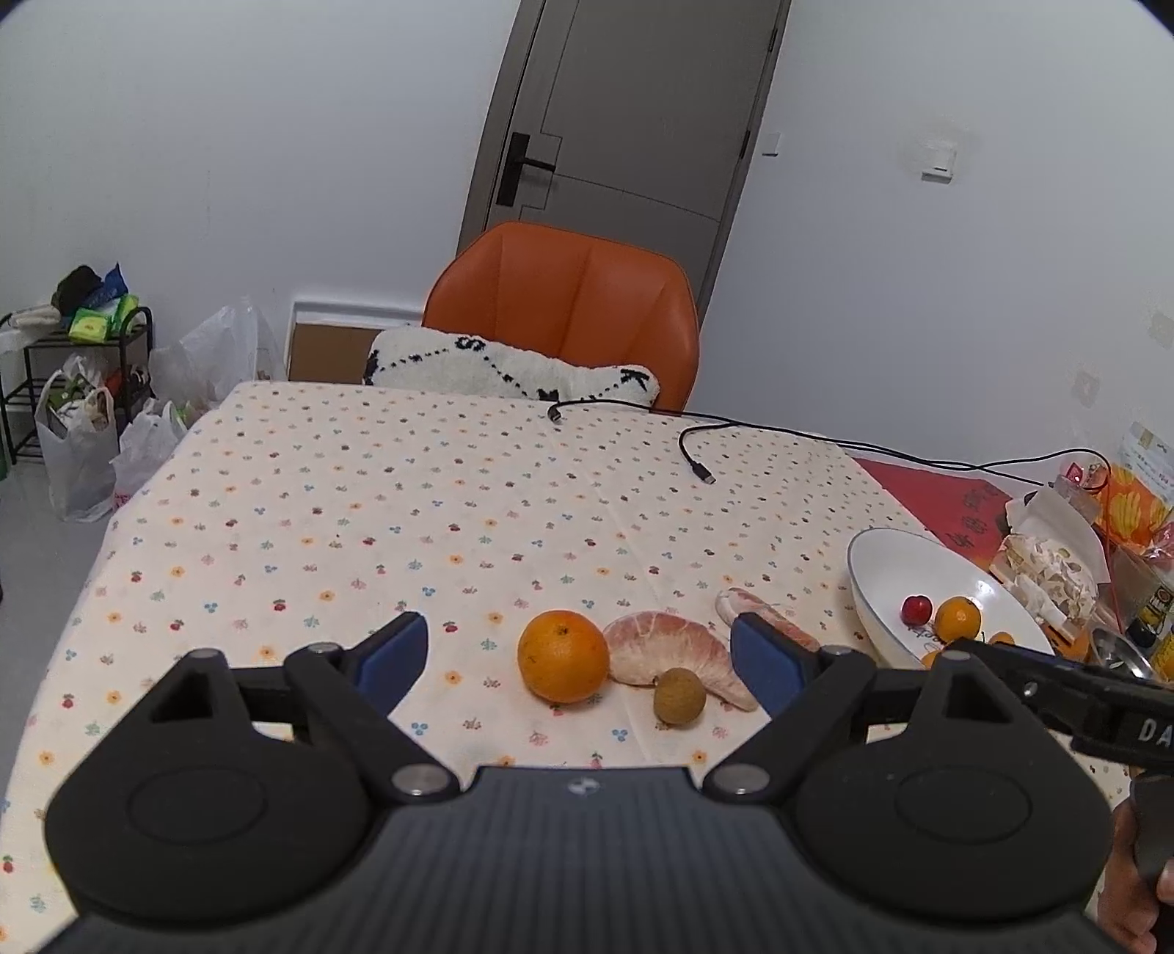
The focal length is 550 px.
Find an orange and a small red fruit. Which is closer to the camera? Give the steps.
Orange: pixel (564, 660), depth ≈ 22.6 cm
Small red fruit: pixel (915, 610), depth ≈ 33.6 cm
Depths: 22.6 < 33.6
Answer: orange
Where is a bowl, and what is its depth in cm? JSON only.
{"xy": [890, 564], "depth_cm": 38.4}
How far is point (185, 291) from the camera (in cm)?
128.1
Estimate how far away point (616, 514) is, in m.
0.394
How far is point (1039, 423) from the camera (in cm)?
73.8
